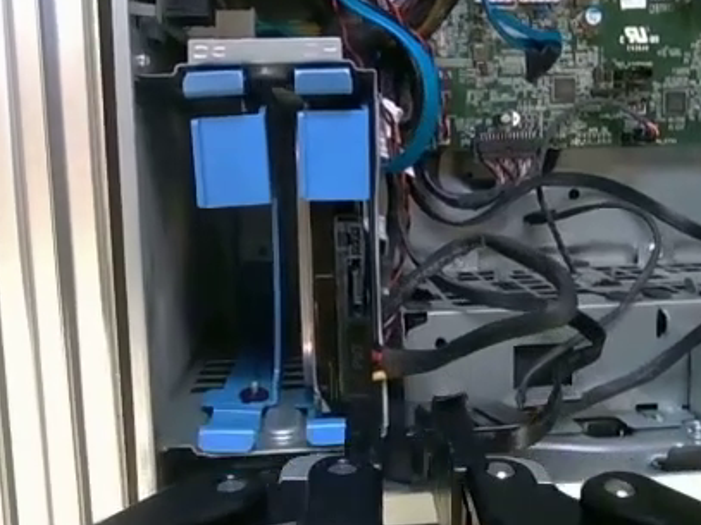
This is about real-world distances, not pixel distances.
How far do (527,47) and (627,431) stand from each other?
0.607 feet

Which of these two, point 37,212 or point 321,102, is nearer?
point 321,102

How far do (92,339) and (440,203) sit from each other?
7.57 inches

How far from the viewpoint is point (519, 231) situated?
0.355 m

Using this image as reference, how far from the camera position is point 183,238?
0.253 meters

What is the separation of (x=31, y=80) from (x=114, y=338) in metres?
0.138

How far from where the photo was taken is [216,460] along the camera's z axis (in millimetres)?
212

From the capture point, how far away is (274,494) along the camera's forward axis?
0.351ft

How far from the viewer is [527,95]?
334 millimetres

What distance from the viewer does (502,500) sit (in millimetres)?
101

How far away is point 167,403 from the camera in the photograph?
0.750 ft

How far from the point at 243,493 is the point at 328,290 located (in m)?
0.109

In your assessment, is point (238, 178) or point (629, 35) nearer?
point (238, 178)

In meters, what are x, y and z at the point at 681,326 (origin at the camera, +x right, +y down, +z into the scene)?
(0.131, 0.025, 0.272)

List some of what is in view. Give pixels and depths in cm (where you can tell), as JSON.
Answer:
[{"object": "disk", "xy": [347, 284], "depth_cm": 20.9}, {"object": "blue cable", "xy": [403, 37]}, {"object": "grey drive cage", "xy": [164, 295], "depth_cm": 23.4}]

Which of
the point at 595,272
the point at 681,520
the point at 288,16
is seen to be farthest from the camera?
the point at 595,272

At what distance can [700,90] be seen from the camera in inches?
13.48

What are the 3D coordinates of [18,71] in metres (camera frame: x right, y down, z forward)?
(-0.166, -0.096, 0.333)
